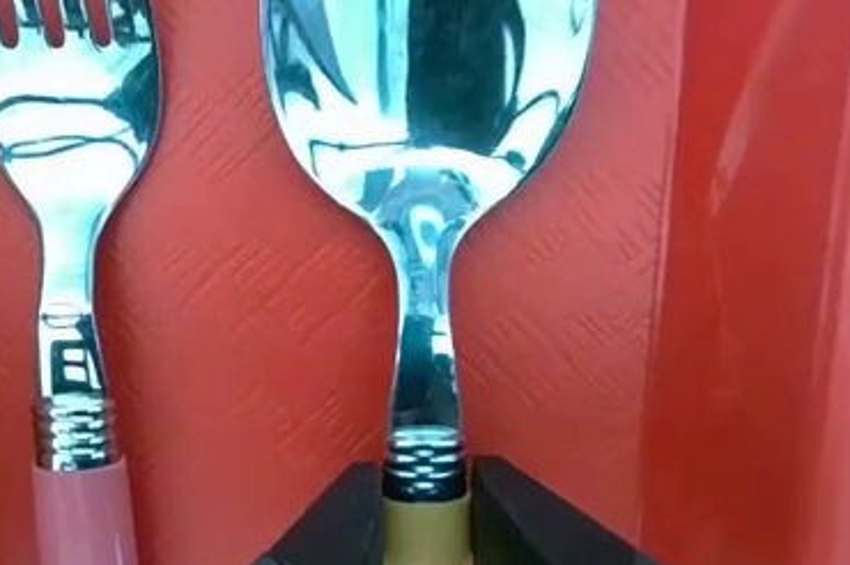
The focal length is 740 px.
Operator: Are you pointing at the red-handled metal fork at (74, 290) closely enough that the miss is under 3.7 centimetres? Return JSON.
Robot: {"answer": false}
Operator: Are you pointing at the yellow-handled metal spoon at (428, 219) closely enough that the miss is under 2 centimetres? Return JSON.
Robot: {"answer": false}
